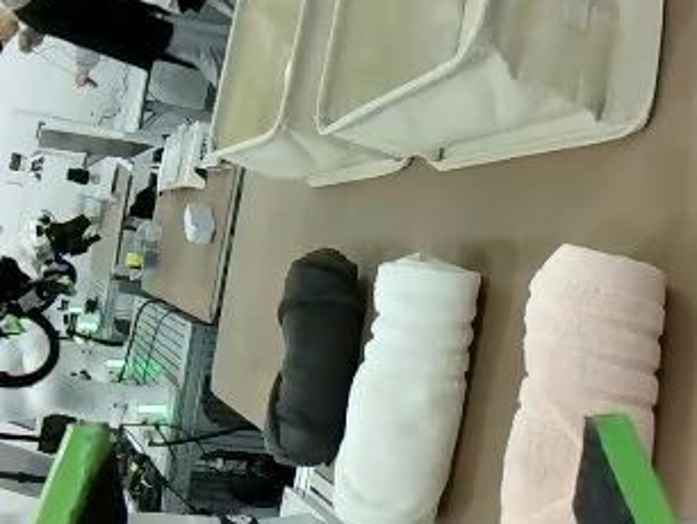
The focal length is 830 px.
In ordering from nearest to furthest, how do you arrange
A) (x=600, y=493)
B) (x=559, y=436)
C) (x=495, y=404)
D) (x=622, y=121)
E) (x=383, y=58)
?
(x=600, y=493)
(x=559, y=436)
(x=622, y=121)
(x=495, y=404)
(x=383, y=58)

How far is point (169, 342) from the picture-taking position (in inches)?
95.95

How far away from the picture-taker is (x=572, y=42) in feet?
1.546

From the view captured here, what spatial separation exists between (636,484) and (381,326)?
0.496m

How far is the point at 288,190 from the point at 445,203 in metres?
0.429

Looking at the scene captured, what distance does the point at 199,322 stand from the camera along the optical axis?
221.6 centimetres

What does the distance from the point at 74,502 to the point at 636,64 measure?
457 millimetres

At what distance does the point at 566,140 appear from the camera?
0.539m

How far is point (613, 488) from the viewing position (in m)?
0.118

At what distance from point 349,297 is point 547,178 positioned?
0.272 meters

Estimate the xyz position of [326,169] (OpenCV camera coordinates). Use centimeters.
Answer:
(-2.3, -9.8, 87.8)

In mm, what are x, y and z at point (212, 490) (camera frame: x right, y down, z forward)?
(-383, 648, 2265)

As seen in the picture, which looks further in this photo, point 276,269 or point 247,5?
point 276,269

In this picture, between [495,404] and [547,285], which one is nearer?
[547,285]

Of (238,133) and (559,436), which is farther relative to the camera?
(238,133)

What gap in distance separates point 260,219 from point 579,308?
80.5 cm

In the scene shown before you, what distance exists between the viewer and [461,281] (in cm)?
59.8

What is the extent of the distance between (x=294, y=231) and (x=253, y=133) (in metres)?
0.140

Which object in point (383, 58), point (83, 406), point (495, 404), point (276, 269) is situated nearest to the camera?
point (495, 404)

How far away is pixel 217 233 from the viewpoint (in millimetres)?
2192

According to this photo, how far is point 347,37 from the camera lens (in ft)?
2.299

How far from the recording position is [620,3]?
1.610 ft

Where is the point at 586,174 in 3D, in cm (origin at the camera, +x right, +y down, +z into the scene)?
(16.1, -5.8, 54.2)
